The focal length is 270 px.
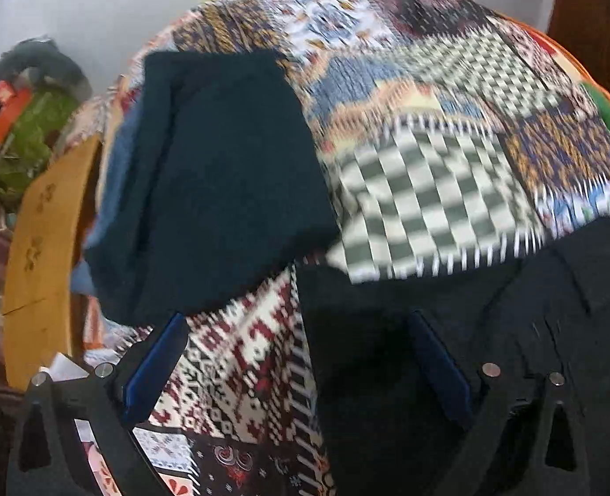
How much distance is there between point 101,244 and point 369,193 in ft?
0.807

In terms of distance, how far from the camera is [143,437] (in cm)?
16.7

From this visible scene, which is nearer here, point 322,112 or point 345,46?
point 322,112

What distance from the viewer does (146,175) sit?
231 millimetres

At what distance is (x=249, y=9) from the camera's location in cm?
34.2

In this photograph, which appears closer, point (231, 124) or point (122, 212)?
point (122, 212)

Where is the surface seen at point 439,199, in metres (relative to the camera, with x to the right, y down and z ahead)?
(0.085, -0.030, 0.154)

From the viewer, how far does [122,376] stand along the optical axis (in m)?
0.061

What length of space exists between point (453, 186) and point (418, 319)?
98 millimetres

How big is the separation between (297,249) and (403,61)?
235mm

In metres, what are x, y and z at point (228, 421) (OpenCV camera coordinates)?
(-0.052, 0.122, 0.156)

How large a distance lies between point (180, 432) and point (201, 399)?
0.153ft

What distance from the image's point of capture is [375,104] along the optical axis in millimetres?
193

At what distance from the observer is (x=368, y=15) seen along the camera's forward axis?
33.3 cm

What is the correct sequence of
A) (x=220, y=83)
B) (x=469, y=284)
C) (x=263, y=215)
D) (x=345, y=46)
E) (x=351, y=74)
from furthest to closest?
1. (x=345, y=46)
2. (x=220, y=83)
3. (x=351, y=74)
4. (x=263, y=215)
5. (x=469, y=284)

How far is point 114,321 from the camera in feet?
0.679

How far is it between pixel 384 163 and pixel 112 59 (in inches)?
57.43

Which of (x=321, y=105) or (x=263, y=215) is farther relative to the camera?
(x=321, y=105)

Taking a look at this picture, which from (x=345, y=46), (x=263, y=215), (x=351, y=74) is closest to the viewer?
(x=263, y=215)

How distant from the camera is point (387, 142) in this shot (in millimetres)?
168

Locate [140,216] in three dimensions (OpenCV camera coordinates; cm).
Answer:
(-15.5, -2.9, 22.1)

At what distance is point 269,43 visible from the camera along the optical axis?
1.114 feet

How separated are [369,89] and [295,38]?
245 millimetres
